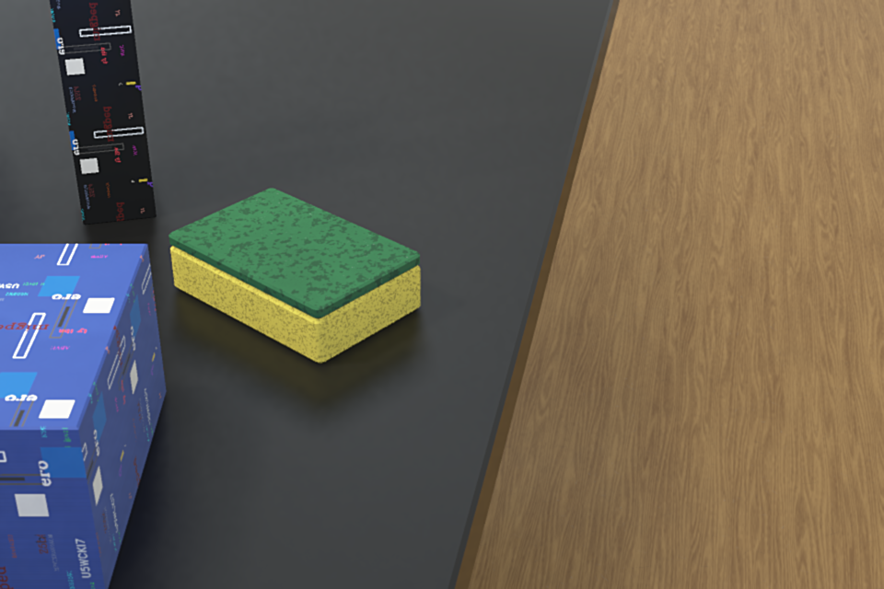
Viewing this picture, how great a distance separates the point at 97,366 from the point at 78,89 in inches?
9.78

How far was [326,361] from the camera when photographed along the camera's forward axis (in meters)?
0.616

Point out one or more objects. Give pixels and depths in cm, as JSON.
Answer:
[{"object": "sponge", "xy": [296, 272], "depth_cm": 62.3}]

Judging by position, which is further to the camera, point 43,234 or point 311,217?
point 43,234

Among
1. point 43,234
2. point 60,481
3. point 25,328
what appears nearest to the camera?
point 60,481

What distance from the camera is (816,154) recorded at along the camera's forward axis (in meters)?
2.292

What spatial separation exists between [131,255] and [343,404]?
109 mm

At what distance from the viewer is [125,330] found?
519mm

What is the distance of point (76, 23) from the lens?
67.1cm

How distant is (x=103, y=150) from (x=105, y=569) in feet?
0.923

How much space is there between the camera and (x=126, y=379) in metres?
0.521

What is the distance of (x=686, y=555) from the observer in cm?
145.7

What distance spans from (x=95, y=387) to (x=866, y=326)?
152.3 cm

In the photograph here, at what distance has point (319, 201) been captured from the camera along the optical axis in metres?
0.748

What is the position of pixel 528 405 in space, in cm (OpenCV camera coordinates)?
(10.4, 13.4, 168.7)

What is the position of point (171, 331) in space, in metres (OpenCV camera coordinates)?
(-0.123, 0.017, 0.637)

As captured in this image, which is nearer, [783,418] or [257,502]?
[257,502]

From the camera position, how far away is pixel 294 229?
65.8 centimetres
